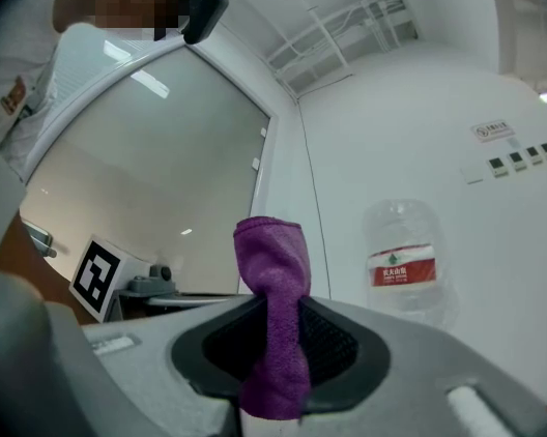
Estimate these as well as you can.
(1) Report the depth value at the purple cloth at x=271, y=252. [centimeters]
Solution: Somewhere near 10.6 centimeters.
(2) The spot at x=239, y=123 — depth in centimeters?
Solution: Roughly 93.5 centimeters from the viewpoint.
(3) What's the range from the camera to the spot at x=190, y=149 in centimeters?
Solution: Around 67.2 centimeters.
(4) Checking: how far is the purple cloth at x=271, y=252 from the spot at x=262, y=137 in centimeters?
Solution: About 113.6 centimeters.
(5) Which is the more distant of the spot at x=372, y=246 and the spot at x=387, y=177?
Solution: The more distant is the spot at x=387, y=177.
